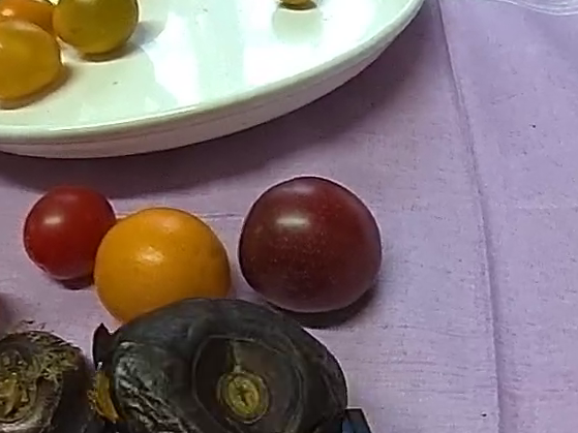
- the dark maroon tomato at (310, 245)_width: 1.5 in
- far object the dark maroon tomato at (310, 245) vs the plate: The plate
